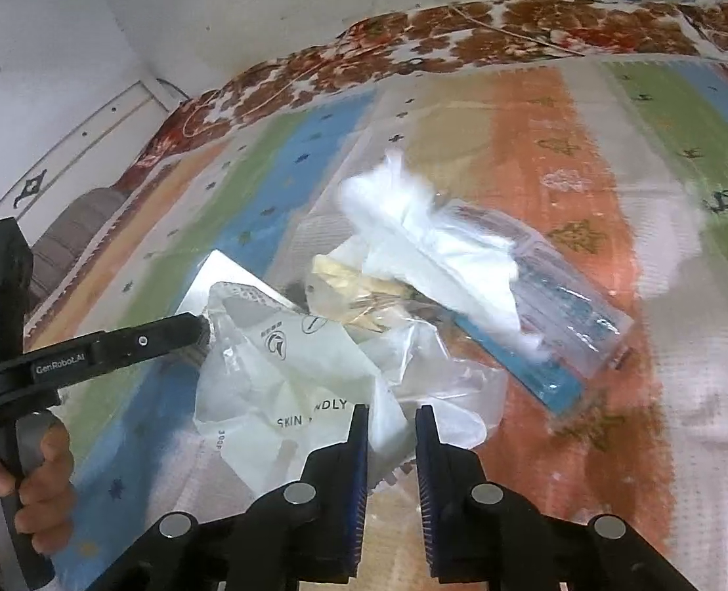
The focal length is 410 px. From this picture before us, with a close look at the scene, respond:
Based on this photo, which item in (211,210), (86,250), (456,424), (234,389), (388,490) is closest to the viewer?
(456,424)

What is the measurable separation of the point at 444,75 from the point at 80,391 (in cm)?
71.2

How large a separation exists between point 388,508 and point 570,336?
0.454 ft

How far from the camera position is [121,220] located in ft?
2.57

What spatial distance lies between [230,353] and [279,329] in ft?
0.09

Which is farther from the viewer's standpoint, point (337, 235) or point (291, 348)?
point (337, 235)

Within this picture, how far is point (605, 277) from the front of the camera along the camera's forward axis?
22.7 centimetres

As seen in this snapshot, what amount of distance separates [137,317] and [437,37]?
0.80 m

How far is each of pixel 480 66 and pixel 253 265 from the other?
52.9cm

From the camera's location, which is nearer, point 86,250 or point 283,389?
point 283,389

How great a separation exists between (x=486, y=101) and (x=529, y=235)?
31.3 centimetres

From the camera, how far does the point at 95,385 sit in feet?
1.21

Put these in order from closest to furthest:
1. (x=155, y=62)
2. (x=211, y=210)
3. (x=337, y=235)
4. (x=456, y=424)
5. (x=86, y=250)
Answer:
(x=456, y=424) < (x=337, y=235) < (x=211, y=210) < (x=86, y=250) < (x=155, y=62)

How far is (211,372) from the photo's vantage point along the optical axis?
160 millimetres

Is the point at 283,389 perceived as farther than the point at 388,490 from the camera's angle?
No

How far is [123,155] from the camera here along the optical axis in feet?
3.62

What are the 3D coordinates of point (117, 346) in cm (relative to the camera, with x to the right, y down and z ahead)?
(-12.6, 2.4, 17.7)

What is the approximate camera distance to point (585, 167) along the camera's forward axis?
307 mm

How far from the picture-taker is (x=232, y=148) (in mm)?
743

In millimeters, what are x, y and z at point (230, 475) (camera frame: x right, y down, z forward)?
(-87, 113, 229)

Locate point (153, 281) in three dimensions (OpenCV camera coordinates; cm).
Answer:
(-26.9, -2.1, 46.7)

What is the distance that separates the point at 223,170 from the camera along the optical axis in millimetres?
661

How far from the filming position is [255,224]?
456 mm
